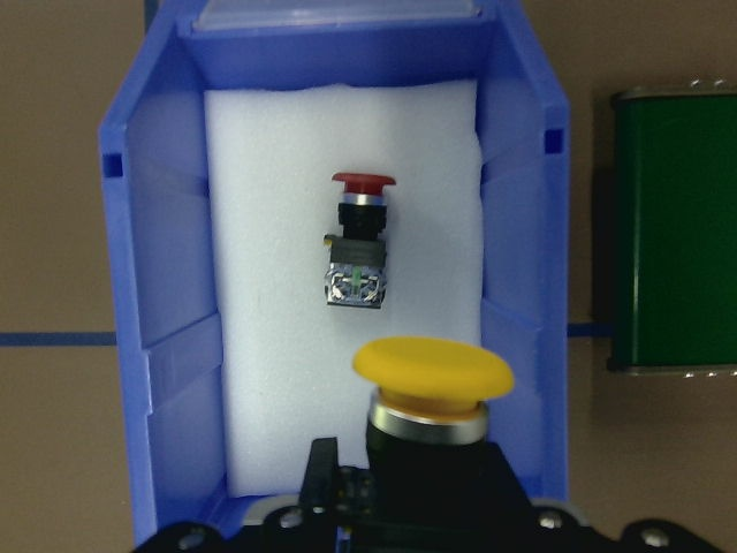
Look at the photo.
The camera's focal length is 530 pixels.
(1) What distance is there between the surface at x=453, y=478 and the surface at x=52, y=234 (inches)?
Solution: 13.7 inches
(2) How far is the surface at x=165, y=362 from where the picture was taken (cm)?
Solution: 26.4 centimeters
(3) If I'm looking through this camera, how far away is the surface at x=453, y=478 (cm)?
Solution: 13.1 centimeters
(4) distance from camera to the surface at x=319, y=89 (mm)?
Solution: 336 millimeters
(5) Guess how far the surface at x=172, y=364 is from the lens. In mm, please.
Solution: 273 millimeters
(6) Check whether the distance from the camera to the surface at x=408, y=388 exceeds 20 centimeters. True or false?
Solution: false
